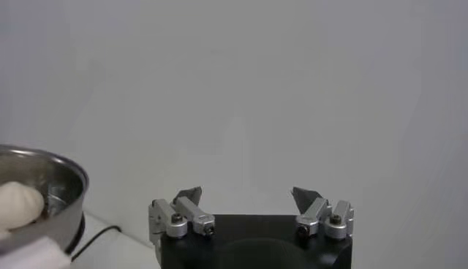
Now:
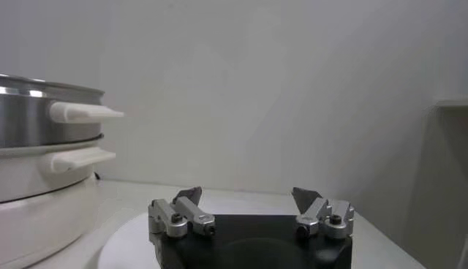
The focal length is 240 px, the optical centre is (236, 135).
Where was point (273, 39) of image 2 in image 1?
[358, 120]
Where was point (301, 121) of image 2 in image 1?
[379, 254]
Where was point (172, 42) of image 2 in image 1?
[213, 100]
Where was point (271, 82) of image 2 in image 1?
[340, 184]
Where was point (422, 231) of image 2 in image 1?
out of view
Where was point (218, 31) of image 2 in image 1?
[274, 96]
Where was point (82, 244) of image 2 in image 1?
out of view
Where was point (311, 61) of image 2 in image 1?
[419, 168]
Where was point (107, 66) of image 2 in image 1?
[143, 114]
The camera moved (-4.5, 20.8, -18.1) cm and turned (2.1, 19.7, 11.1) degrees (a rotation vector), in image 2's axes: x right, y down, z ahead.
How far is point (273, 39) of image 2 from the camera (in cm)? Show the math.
Same point in image 1: (358, 120)
Lens distortion: small
With the camera's turn undone = (358, 120) rotated by (-2.1, -19.7, -11.1) degrees = (263, 117)
Disparity in y = 117 − 39 = 78 px
Pixels from centre = 117 − 135 = -18 px
Depth = (focal length × move down − pixels from centre × move ahead) / disparity = (240 × 20.8 − (-18) × (-18.1)) / 78 = (4992 − 325.8) / 78 = 4666.2 / 78 = 59.8 cm
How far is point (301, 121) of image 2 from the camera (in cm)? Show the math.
Same point in image 1: (379, 254)
Lens distortion: small
With the camera's turn undone = (379, 254) rotated by (-2.1, -19.7, -11.1) degrees = (302, 229)
Disparity in y = 229 − 121 = 108 px
Pixels from centre = 229 − 135 = 94 px
Depth = (focal length × move down − pixels from centre × move ahead) / disparity = (240 × 20.8 − 94 × (-18.1)) / 108 = (4992 − (-1701.4)) / 108 = 6693.4 / 108 = 62.0 cm
